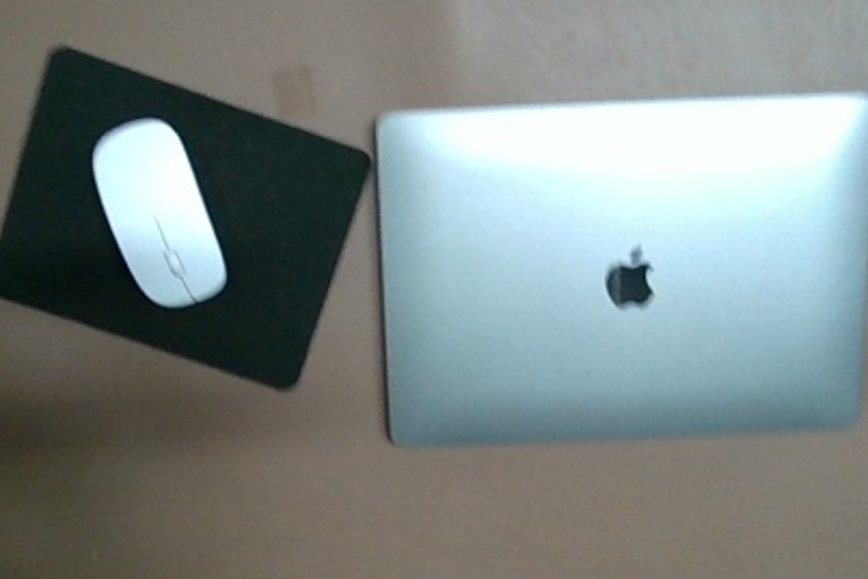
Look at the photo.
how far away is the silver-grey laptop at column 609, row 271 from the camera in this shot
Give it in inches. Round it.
Somewhere near 20 in.
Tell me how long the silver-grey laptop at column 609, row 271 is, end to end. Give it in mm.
It's about 302 mm long.
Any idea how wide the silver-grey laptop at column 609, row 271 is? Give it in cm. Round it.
Something like 21 cm.
